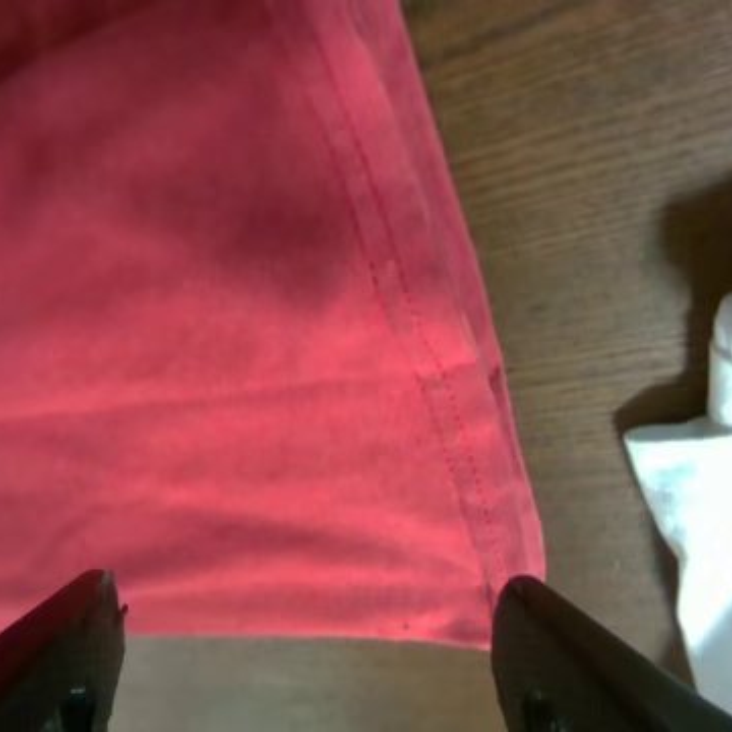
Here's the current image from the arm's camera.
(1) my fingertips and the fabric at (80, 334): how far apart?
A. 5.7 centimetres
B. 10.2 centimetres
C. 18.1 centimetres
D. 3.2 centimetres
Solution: B
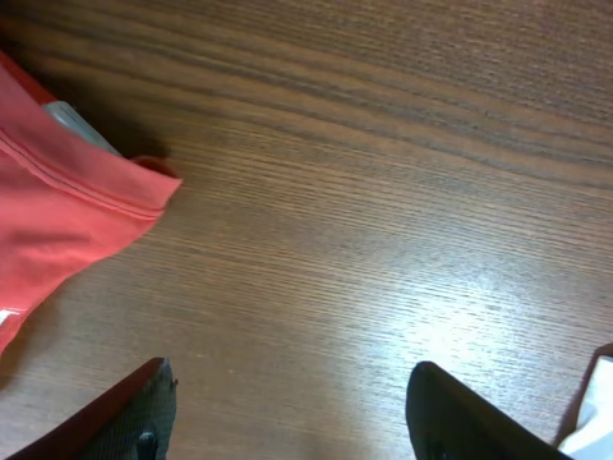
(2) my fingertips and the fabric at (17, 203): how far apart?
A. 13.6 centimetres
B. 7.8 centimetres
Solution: A
